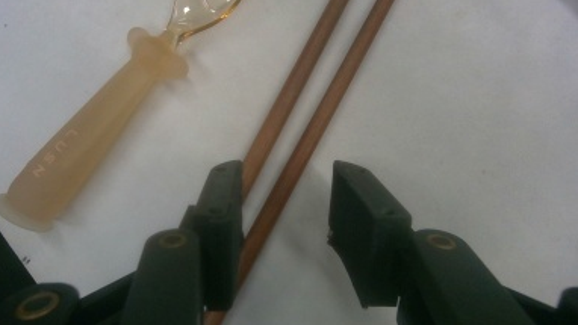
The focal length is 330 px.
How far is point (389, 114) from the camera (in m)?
0.121
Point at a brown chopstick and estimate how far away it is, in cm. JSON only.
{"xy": [262, 227], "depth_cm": 12.0}
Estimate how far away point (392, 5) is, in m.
0.123
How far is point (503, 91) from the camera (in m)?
0.120
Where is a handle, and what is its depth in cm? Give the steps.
Location: (49, 182)
Endpoints: (16, 222), (166, 43)
Size in the image = √((166 - 16)² + (222 - 43)²) = 234 px
Real size ≈ 7.9 cm
Depth = focal length × real size / size in the image = 330 × 7.9 / 234 = 11.1 cm
